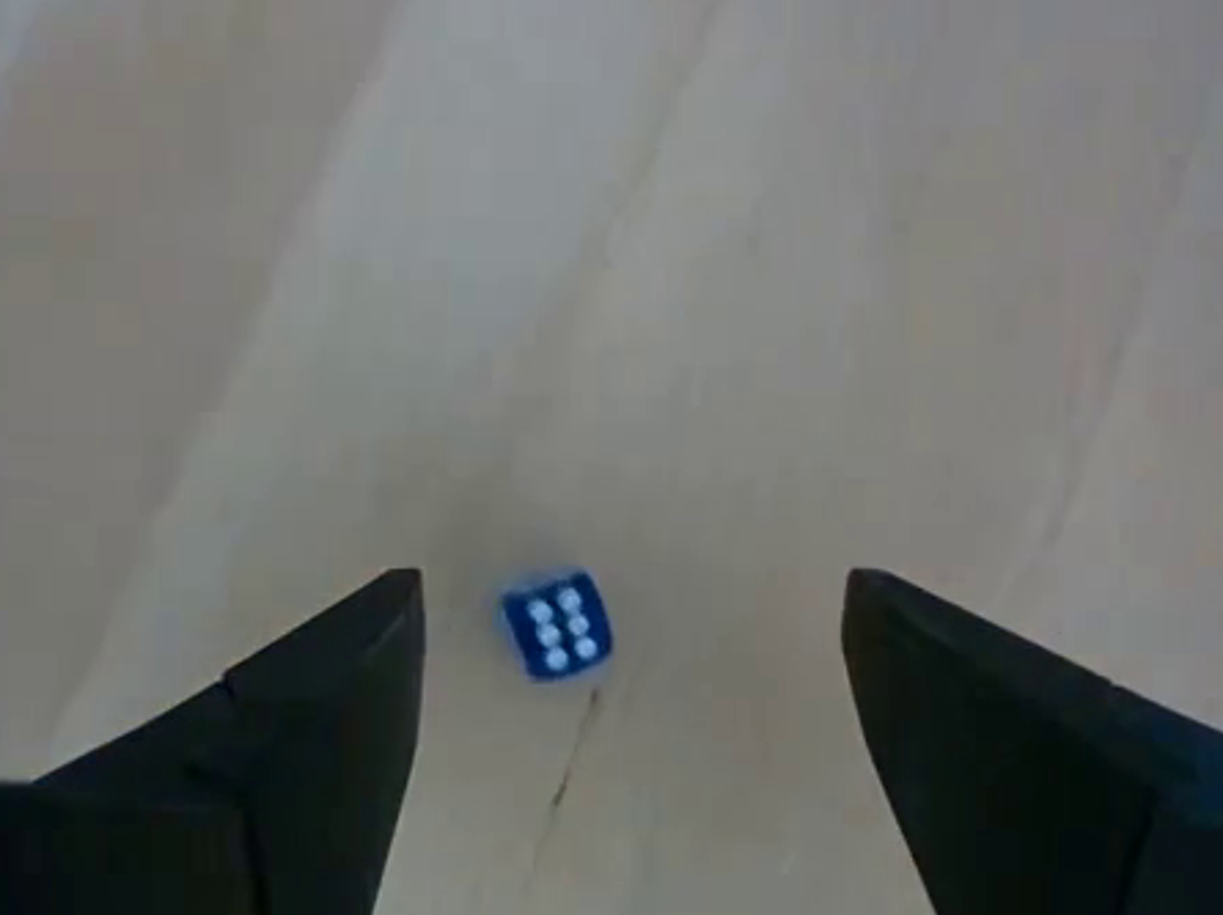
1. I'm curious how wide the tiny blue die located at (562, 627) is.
0.6 inches.
